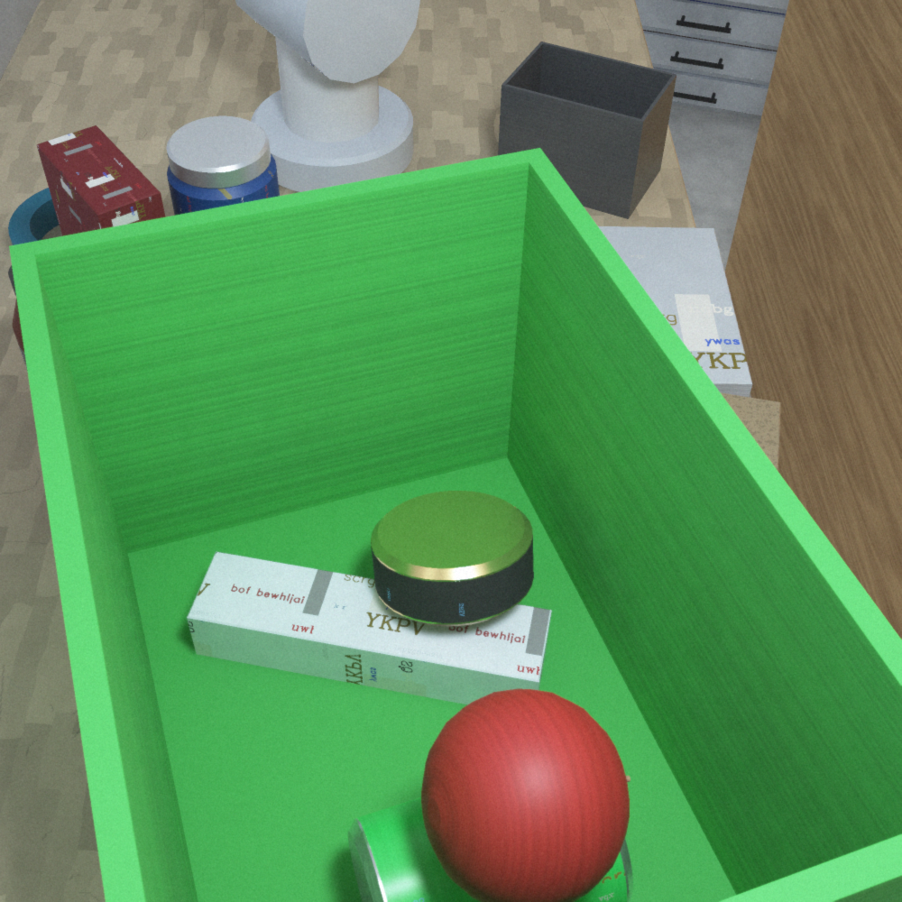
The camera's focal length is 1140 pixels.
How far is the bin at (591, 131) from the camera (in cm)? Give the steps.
True span ≈ 13.8 cm
Opposite edges: (500, 109), (663, 149)
Apparent span = √((663 - 500)² + (149 - 109)²) = 168 px
Distance = focal length · true span / apparent span = 1140 · 13.8 / 168 = 93.6 cm
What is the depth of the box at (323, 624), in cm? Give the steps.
True span ≈ 18.6 cm
Opposite edges: (194, 602), (543, 663)
Apparent span = √((543 - 194)² + (663 - 602)²) = 354 px
Distance = focal length · true span / apparent span = 1140 · 18.6 / 354 = 59.9 cm
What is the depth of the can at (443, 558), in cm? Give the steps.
True span ≈ 8.1 cm
Opposite edges: (373, 560), (532, 556)
Apparent span = √((532 - 373)² + (560 - 556)²) = 159 px
Distance = focal length · true span / apparent span = 1140 · 8.1 / 159 = 58.1 cm
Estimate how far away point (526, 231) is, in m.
0.596
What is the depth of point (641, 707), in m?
0.600
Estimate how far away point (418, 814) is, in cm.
49.0
